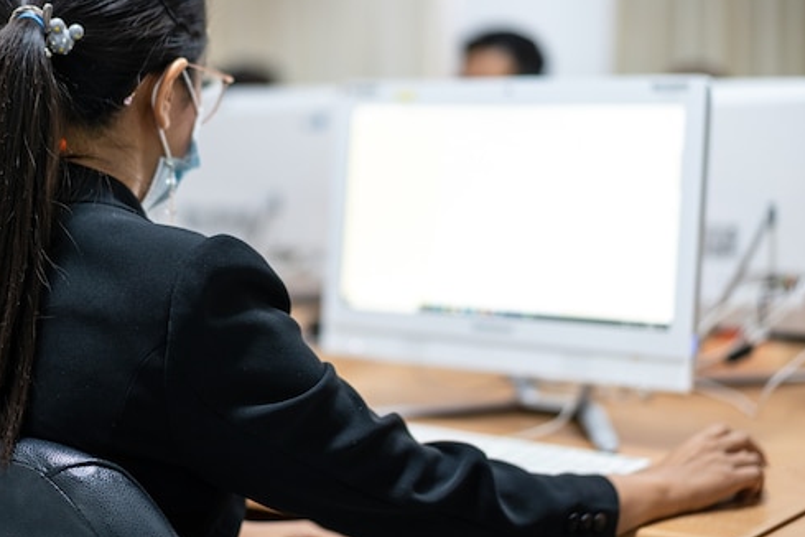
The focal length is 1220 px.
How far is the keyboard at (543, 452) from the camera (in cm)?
141.0
